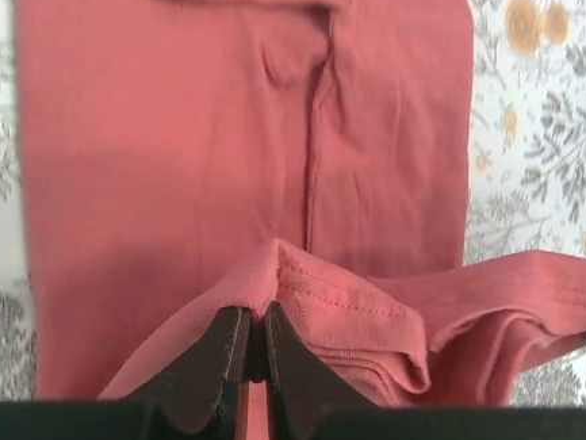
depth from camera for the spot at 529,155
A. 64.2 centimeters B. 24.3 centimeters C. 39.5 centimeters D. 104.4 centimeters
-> C
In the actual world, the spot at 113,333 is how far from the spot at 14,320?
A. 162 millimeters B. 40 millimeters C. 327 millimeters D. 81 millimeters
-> B
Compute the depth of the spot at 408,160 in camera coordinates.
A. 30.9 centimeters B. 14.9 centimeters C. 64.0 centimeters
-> A
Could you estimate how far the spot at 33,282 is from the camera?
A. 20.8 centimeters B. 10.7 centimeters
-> A
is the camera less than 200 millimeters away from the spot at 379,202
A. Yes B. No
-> B
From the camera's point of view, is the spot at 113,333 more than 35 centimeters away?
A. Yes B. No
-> B
